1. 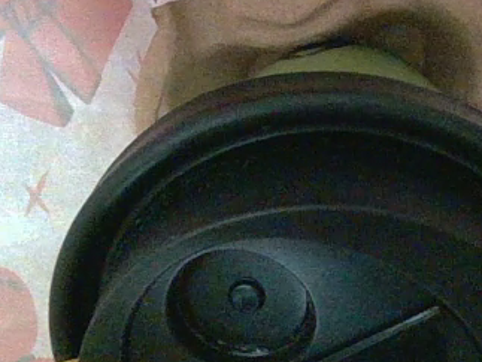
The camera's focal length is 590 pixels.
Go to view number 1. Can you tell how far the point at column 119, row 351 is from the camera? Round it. approximately 8cm
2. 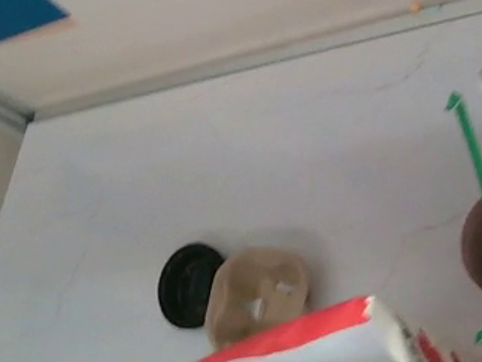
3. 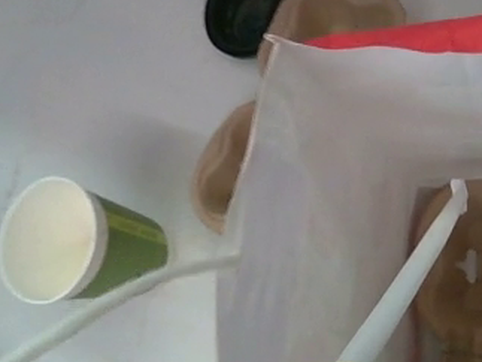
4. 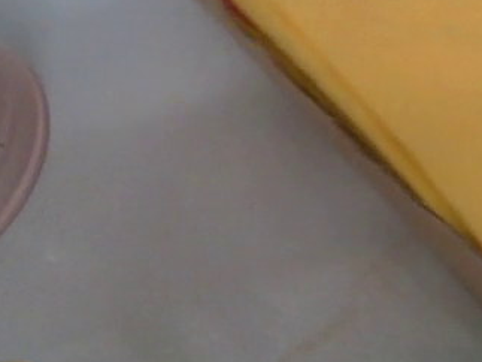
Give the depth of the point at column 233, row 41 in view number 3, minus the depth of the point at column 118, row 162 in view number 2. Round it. -30cm
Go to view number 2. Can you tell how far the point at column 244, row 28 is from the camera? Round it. approximately 74cm
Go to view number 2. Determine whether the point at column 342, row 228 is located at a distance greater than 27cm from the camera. yes
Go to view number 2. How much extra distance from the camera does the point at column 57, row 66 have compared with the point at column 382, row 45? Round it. approximately 25cm
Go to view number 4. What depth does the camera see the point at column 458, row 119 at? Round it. approximately 12cm
